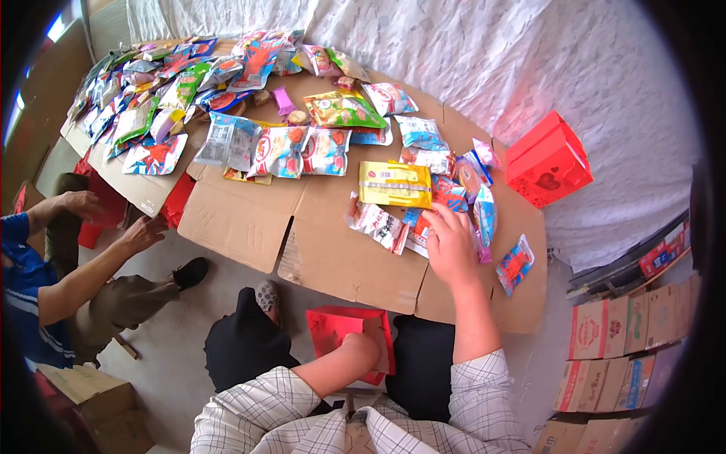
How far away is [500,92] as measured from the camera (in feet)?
1.740

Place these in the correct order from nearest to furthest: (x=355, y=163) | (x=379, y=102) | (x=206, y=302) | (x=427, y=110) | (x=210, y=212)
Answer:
(x=210, y=212) < (x=355, y=163) < (x=379, y=102) < (x=427, y=110) < (x=206, y=302)

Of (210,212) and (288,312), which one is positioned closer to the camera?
(210,212)

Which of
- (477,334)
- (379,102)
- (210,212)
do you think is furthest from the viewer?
(379,102)

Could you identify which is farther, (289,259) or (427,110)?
(427,110)

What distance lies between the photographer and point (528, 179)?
1.859ft

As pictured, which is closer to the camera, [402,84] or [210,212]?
[210,212]

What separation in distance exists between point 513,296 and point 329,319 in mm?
488

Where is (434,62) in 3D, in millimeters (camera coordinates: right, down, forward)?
(236, -449, 534)

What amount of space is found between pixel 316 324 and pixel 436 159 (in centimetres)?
53.6

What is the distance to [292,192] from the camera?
0.432 meters

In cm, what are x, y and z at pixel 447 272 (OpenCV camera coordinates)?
(15.1, 8.7, 34.6)

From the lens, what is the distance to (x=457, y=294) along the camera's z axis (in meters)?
0.335

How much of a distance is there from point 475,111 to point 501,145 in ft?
0.590

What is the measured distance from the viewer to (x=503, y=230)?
0.550 metres

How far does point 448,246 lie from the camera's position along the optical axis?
35.2 centimetres

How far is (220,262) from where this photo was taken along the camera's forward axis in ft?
2.597

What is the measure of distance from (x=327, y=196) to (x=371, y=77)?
16.05 inches

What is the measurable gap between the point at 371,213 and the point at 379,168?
111 millimetres

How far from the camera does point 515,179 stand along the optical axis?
596 mm

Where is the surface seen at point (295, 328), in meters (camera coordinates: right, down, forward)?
(-0.219, 0.422, 0.796)

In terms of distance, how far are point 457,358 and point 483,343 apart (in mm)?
59

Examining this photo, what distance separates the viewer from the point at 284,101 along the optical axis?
0.485 metres
